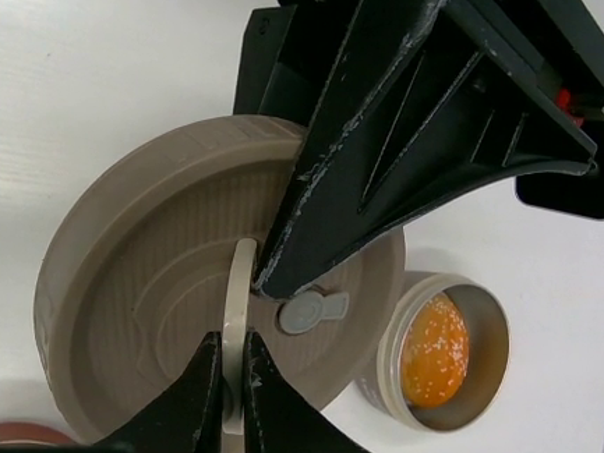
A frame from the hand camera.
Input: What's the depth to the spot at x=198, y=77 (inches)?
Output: About 13.5 in.
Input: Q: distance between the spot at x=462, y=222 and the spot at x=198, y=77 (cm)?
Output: About 24.6 cm.
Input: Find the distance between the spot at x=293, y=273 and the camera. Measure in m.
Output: About 0.141 m.
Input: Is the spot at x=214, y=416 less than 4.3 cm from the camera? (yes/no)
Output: No.
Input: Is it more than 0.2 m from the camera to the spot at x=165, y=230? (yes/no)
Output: No.
